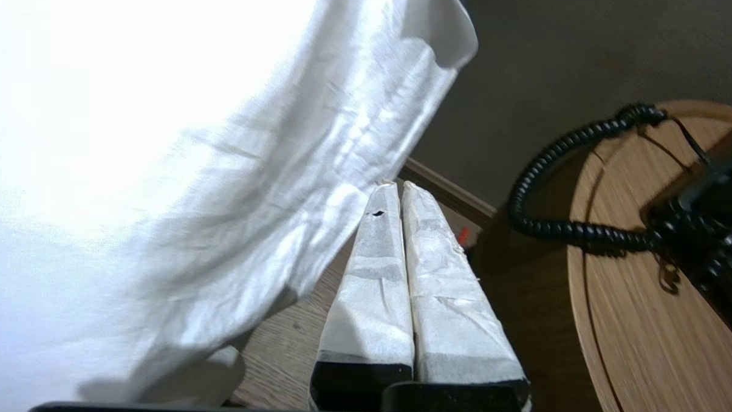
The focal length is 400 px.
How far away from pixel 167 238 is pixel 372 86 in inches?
6.05

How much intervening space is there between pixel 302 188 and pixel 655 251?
0.283 m

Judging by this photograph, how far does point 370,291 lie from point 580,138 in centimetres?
31.9

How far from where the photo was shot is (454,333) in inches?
3.02

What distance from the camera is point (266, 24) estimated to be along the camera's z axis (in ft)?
0.606

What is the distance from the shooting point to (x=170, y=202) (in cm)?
16.9

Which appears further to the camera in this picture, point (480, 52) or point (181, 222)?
point (480, 52)

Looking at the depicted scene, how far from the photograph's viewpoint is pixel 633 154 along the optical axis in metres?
0.345

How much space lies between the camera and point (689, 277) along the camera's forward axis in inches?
12.19

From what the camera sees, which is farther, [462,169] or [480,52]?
[462,169]

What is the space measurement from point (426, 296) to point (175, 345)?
0.154m

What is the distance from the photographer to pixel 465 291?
87mm

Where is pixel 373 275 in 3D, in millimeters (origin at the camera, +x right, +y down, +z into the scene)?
(2, 16, 89)

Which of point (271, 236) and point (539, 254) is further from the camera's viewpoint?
point (539, 254)

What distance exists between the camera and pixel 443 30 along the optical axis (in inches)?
9.26

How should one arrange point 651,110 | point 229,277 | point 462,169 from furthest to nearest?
point 462,169 > point 651,110 > point 229,277

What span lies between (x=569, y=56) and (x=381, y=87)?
41.1 centimetres

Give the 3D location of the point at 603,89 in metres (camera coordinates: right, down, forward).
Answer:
(0.336, -0.165, 0.557)

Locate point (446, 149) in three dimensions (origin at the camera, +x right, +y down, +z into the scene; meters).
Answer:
(0.172, -0.121, 0.841)

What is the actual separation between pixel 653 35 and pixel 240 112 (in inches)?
20.46

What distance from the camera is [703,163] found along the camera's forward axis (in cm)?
33.6

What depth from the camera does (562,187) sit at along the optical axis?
1.078 ft

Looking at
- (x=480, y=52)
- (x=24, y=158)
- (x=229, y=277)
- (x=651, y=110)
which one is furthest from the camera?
(x=480, y=52)
